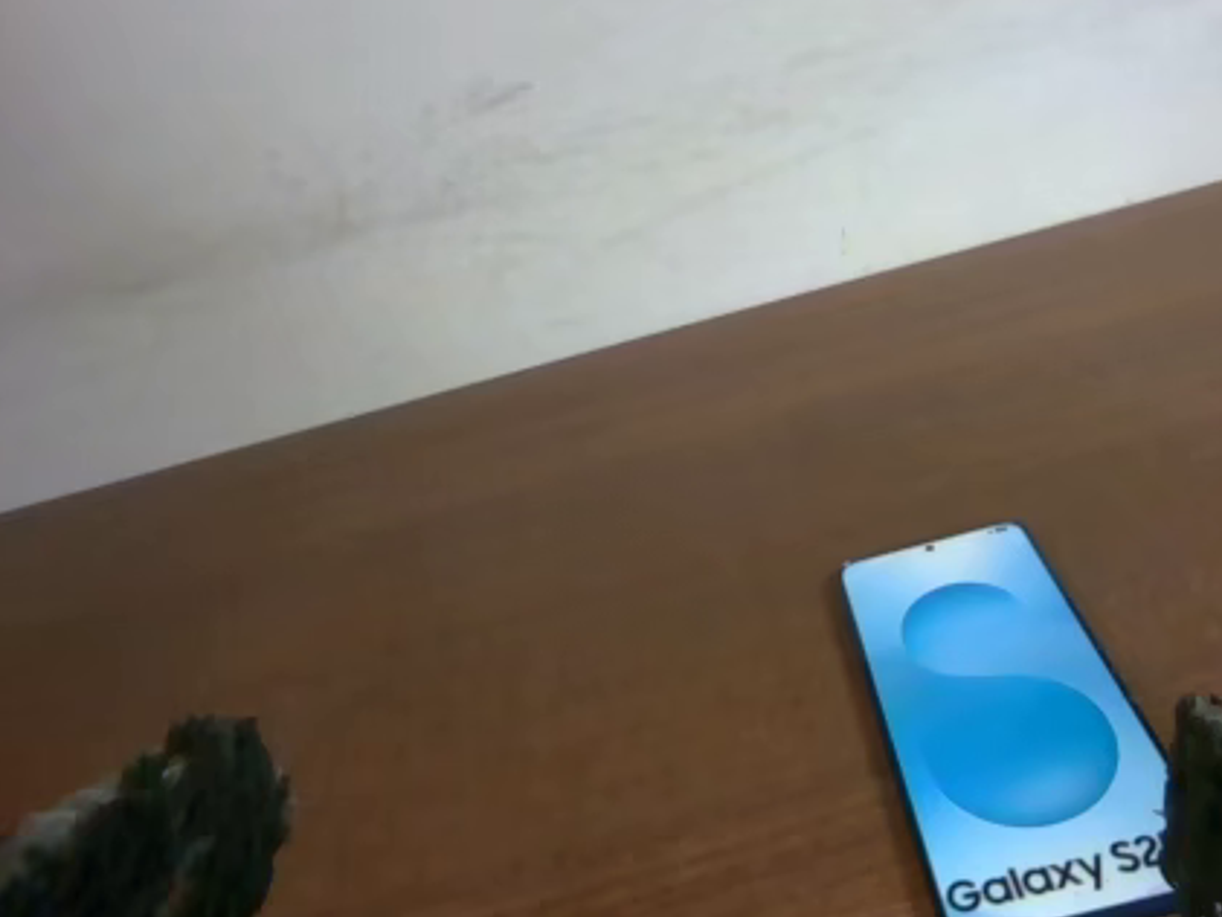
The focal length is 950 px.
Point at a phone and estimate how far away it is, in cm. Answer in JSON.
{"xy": [1020, 735], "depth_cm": 28.6}
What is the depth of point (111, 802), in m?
0.073
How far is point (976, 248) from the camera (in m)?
0.625
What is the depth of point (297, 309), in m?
0.595
